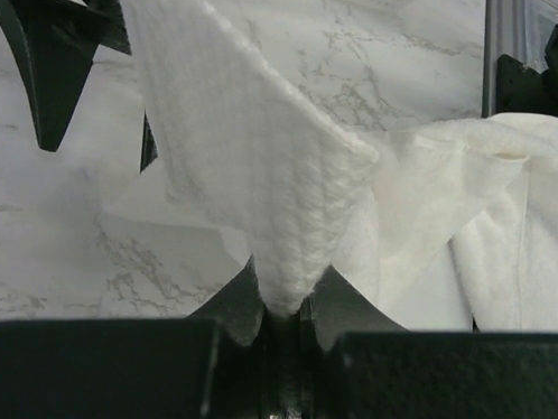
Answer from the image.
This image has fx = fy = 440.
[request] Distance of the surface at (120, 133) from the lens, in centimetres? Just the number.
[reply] 36.5
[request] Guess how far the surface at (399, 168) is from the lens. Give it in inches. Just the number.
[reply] 13.9
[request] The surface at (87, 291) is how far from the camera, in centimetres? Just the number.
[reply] 31.7
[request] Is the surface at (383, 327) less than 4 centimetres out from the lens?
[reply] No.
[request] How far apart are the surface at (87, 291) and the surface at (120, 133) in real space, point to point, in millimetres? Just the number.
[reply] 130
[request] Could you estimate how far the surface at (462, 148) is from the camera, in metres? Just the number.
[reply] 0.396
